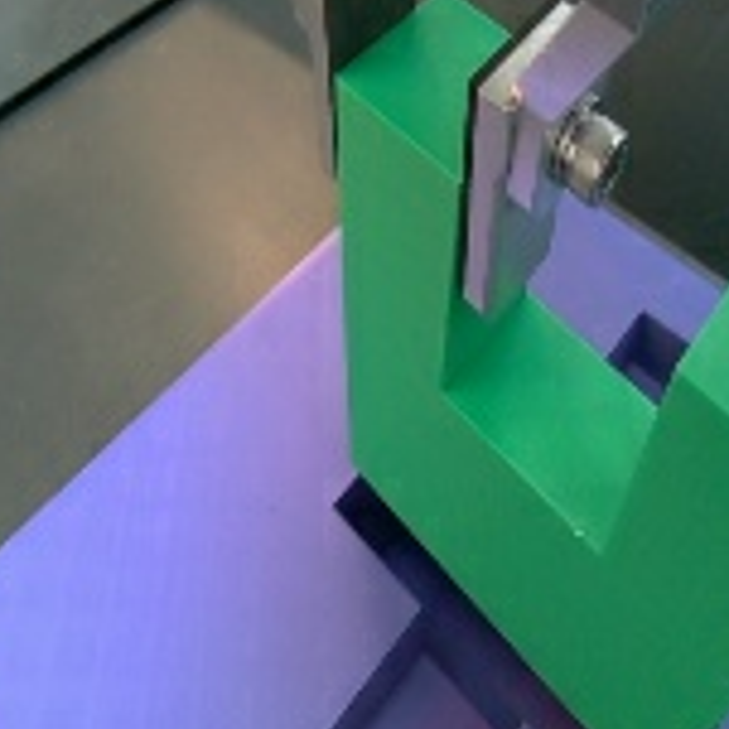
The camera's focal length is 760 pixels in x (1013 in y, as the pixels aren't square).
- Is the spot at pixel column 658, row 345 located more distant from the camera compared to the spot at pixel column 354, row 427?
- yes
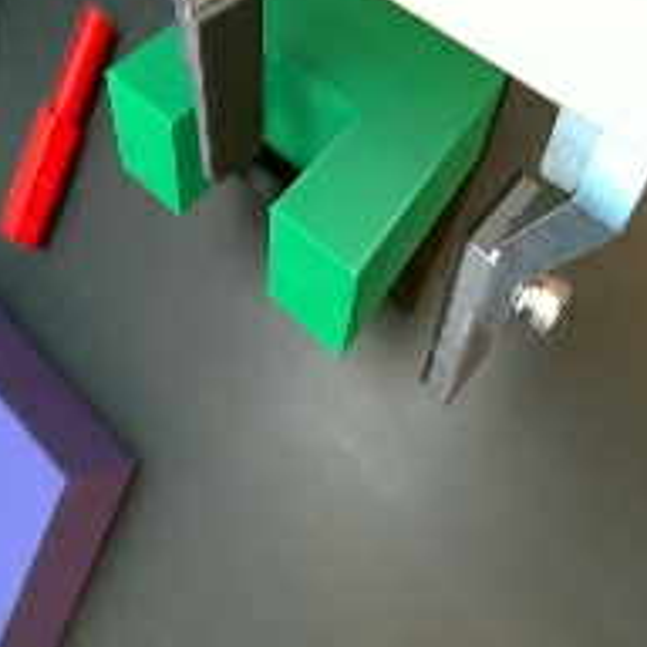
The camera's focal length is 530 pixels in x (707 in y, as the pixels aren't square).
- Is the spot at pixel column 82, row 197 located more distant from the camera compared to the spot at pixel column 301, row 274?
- yes
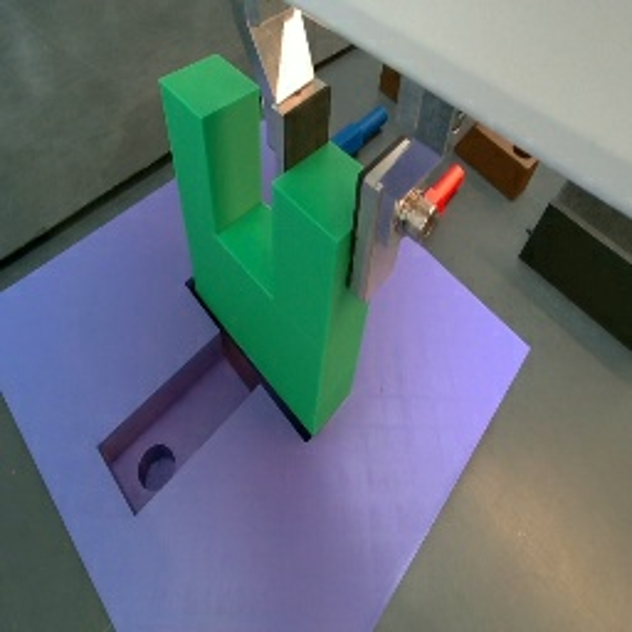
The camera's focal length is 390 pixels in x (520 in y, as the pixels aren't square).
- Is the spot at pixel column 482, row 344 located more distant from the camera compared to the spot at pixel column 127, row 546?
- yes
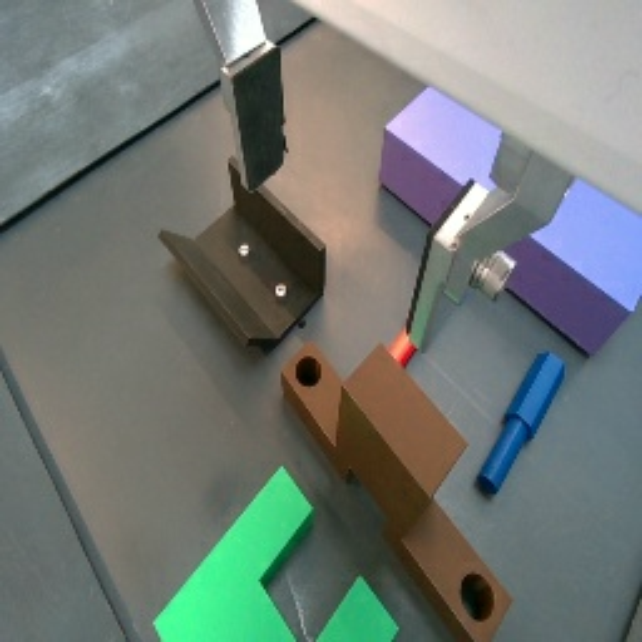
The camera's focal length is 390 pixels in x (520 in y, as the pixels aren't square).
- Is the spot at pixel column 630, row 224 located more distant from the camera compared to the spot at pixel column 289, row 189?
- no
